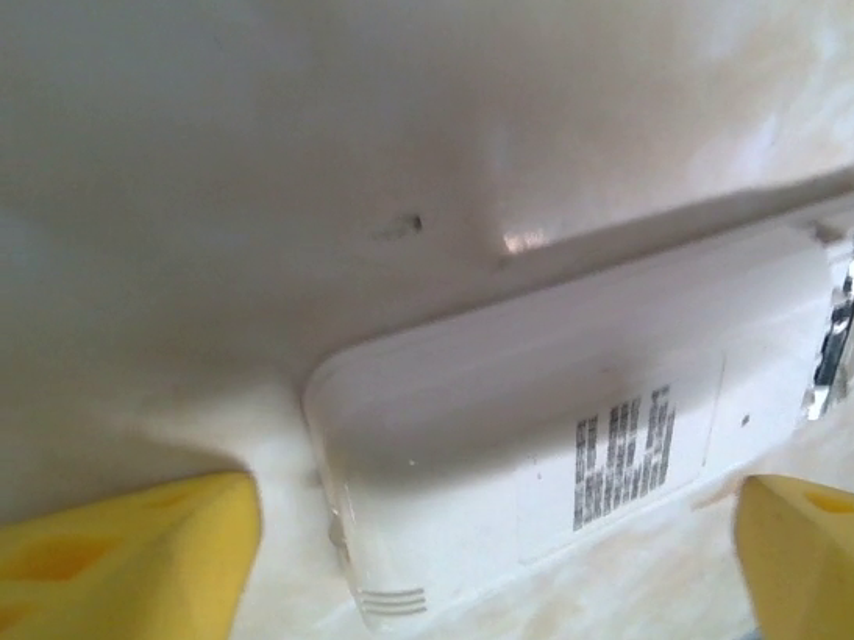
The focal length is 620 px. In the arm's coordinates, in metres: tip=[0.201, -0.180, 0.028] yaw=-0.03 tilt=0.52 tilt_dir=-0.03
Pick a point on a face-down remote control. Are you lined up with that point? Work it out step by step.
Face-down remote control: at (594, 412)
Where the gripper would land: (494, 500)
Offset right in the image: about 0.017 m
Offset up in the image: about 0.011 m
Image right, in the arm's axes = (cos(yaw), sin(yaw)) = (cos(-0.03), sin(-0.03)) = (1.000, -0.030)
Image up, in the arm's axes = (-sin(yaw), cos(yaw)) = (0.030, 1.000)
Move = offset right * image right + offset up * image up = 0.017 * (1.000, -0.030) + 0.011 * (0.030, 1.000) = (0.017, 0.010) m
Goal = tip + move = (0.201, -0.180) + (0.017, 0.010) = (0.218, -0.170) m
Length of the move = sqrt(0.017^2 + 0.010^2) = 0.01972 m
Lined up (within 0.02 m)? 0.01972 < 0.02, so yes
